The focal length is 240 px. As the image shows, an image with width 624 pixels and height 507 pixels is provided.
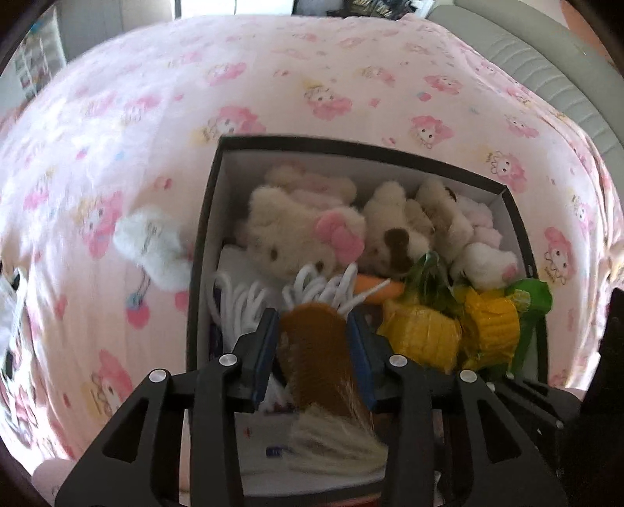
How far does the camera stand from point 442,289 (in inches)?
5.67

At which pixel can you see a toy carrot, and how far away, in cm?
(384,291), 16.2 cm

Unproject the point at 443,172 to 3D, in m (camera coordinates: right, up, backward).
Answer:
(0.123, 0.076, -0.188)

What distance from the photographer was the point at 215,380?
0.07 m

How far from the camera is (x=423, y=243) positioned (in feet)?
0.52

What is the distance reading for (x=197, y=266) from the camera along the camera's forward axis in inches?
4.71

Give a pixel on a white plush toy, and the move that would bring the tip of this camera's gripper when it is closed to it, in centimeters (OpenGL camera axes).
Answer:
(156, 246), offset (-13.2, 4.2, -4.5)

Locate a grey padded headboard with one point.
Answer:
(546, 78)

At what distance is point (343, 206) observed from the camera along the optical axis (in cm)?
14.9

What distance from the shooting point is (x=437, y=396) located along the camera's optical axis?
62 millimetres

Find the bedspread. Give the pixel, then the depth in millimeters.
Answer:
(312, 78), 332 millimeters

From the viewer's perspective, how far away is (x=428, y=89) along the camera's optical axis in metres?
0.36

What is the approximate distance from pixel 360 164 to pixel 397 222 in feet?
0.19

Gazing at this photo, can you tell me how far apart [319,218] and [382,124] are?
0.944 ft

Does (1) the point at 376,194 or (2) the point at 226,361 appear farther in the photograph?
(1) the point at 376,194

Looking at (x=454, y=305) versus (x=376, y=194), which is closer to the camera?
(x=454, y=305)

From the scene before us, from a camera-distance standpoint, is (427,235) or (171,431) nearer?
(171,431)

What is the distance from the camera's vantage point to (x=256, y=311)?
0.14 metres

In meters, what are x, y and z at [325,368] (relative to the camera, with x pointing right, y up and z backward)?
(0.008, -0.060, -0.115)

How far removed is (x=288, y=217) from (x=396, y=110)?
14.06 inches

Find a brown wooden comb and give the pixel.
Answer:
(312,351)

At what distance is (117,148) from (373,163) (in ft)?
1.15
